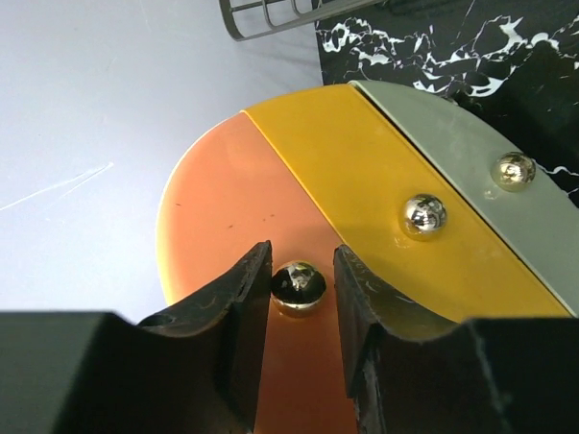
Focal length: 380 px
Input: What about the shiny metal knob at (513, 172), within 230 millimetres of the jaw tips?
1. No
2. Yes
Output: 2
